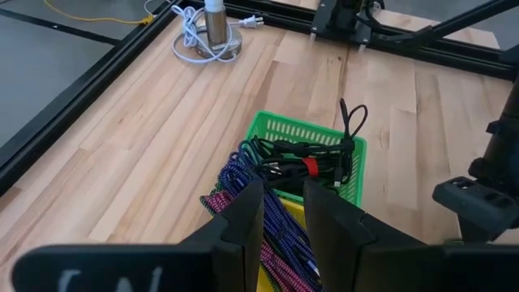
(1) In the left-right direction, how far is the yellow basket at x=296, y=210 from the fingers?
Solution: 0.027 m right
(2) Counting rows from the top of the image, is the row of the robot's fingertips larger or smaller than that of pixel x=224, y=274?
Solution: smaller
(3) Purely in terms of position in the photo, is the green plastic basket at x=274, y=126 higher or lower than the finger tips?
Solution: higher
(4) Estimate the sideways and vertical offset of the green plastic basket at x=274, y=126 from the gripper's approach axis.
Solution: 0.007 m right, 0.043 m down
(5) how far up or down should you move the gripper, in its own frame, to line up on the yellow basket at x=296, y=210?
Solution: 0.107 m down
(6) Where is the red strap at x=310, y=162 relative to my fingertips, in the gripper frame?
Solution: 0.052 m right, 0.076 m down, 0.213 m forward
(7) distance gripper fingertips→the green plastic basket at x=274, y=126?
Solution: 0.267 m
